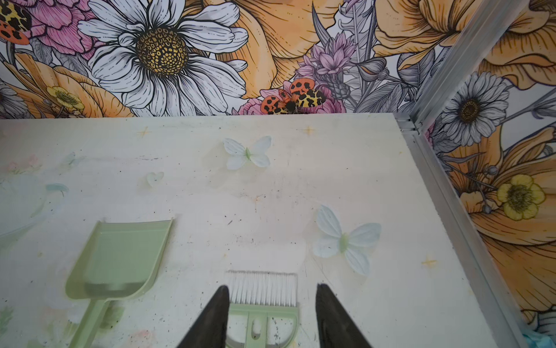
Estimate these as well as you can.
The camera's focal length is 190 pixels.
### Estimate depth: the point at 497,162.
About 0.327 m.

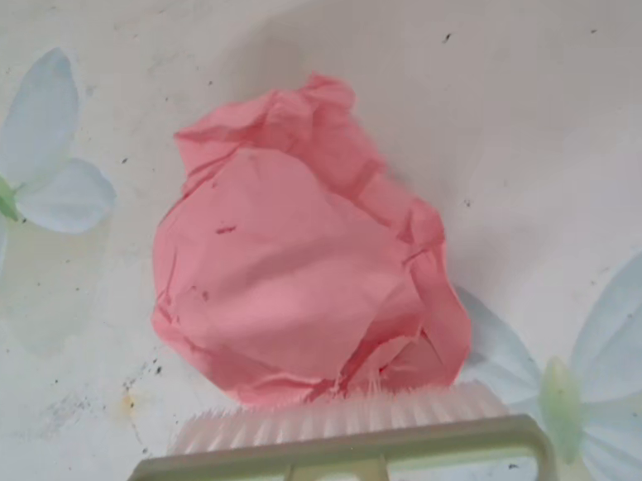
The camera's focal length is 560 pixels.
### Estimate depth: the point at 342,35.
About 0.231 m.

